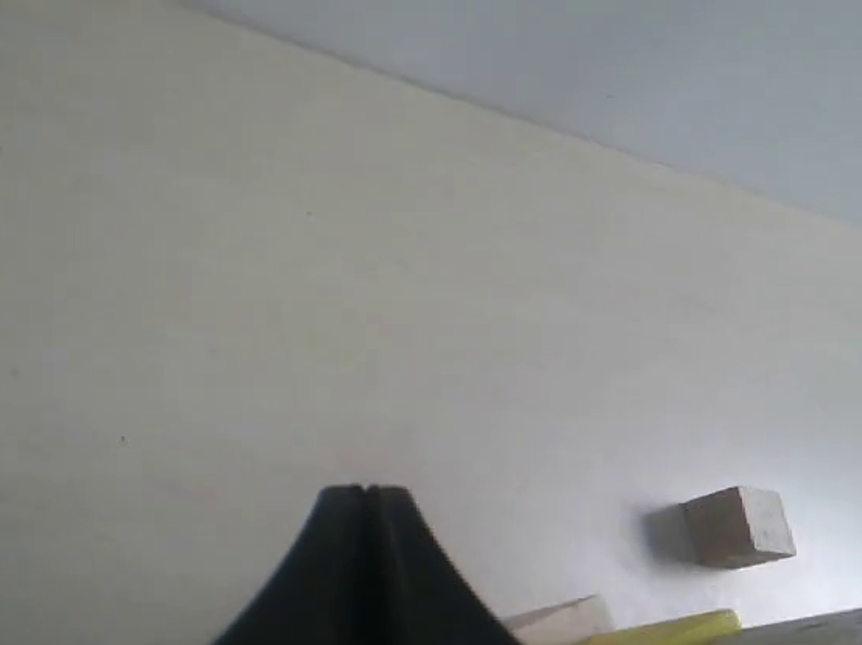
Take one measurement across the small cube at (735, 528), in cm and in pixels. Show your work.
Actual size ≈ 5.6 cm
Opposite edges: (693, 539), (784, 516)
Size in pixels = √((784 − 693)² + (539 − 516)²) = 94 px
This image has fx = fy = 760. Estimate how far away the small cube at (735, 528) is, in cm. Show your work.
Distance = focal length × actual size ÷ size in pixels = 760 × 5.6 ÷ 94 = 45.3 cm
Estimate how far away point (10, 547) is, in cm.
28.3
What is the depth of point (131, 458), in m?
0.321
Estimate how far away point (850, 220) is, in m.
0.841
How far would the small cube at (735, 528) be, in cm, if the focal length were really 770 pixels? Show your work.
Distance = focal length × actual size ÷ size in pixels = 770 × 5.6 ÷ 94 = 45.9 cm
